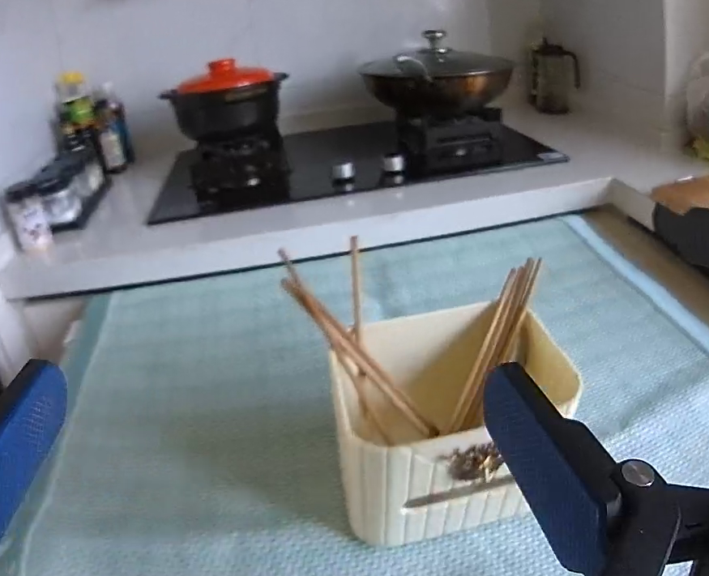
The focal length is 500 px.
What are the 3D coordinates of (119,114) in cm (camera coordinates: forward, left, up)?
(102.6, 54.4, 40.1)

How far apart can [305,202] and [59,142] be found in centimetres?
61.0

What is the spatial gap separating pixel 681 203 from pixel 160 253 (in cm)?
77.3

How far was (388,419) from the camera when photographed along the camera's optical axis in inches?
15.13

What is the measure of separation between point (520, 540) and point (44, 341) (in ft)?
2.47

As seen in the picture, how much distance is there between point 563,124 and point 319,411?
3.020 ft

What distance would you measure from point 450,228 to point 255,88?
419 millimetres

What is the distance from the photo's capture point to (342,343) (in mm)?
373

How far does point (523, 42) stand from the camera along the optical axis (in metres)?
1.19

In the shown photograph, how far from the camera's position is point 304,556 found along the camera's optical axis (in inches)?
13.66

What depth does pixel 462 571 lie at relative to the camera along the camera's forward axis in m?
0.33

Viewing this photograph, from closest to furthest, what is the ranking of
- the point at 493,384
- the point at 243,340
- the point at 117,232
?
the point at 493,384 → the point at 243,340 → the point at 117,232

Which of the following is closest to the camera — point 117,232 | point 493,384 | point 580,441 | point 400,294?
point 580,441

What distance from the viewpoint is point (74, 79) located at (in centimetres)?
91.7

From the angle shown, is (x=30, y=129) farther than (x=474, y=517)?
Yes

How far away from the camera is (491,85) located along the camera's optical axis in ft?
2.83

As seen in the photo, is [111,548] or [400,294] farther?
[400,294]

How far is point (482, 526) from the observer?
0.36 m

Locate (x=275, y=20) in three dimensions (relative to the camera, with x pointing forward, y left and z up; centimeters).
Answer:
(105.3, 17.3, 63.0)

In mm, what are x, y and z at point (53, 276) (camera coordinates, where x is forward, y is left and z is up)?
(661, 451, 7)

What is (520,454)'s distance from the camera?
0.325 feet

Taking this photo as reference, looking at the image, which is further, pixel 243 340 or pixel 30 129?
pixel 30 129

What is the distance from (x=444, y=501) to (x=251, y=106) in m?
0.74
